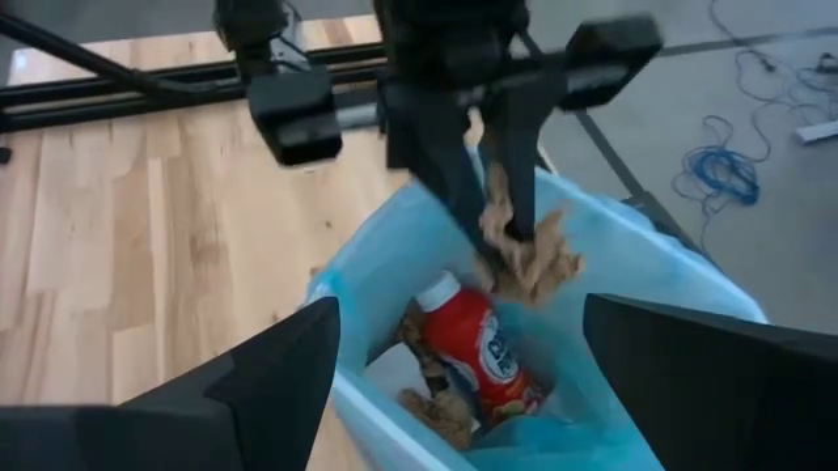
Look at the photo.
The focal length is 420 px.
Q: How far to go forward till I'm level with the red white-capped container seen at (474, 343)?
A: 21.8 centimeters
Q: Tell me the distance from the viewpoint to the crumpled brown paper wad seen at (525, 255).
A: 19.0 centimeters
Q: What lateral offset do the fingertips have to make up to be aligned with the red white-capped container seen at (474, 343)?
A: right 3.6 centimeters
